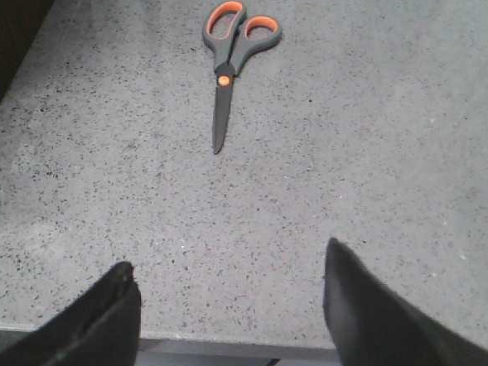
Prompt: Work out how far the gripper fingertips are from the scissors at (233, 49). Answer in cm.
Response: 32.6

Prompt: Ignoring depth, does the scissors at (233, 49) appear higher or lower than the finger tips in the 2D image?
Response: higher

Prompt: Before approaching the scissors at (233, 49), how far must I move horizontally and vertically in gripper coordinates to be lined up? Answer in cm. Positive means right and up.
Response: (0.2, 4.7)

